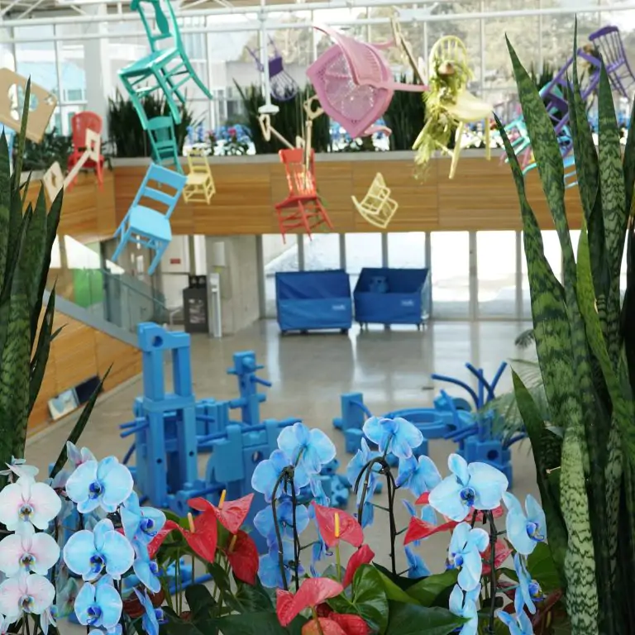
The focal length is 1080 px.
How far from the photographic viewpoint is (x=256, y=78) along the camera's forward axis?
16.0m

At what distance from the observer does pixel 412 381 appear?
12281 mm

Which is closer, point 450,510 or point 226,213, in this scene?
point 450,510

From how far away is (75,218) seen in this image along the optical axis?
13.3 meters

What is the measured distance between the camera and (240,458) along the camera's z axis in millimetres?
7395

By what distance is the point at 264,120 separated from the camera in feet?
45.6

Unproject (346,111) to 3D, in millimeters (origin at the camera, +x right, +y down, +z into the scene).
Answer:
(199, -1401, 7309)

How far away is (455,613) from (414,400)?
10122 mm

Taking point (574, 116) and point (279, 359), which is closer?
point (574, 116)

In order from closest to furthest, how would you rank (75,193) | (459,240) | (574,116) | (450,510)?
(450,510)
(574,116)
(75,193)
(459,240)

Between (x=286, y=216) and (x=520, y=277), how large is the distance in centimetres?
380

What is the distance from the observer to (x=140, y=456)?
8.29 metres

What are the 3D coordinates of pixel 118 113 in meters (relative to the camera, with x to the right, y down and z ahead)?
(-2.80, -2.87, 15.15)

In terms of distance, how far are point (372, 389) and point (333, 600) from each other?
1060 cm

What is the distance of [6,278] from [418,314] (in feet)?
44.3

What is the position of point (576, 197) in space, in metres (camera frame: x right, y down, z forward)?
(3.20, -1.48, 13.27)

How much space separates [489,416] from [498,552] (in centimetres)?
702

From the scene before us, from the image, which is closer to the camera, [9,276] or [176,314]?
[9,276]

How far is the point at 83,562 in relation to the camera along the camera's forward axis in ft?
4.37

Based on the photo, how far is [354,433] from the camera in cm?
924

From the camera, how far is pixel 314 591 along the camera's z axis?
1302mm

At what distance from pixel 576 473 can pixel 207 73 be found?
15.5m

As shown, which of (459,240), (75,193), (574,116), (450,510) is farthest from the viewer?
(459,240)
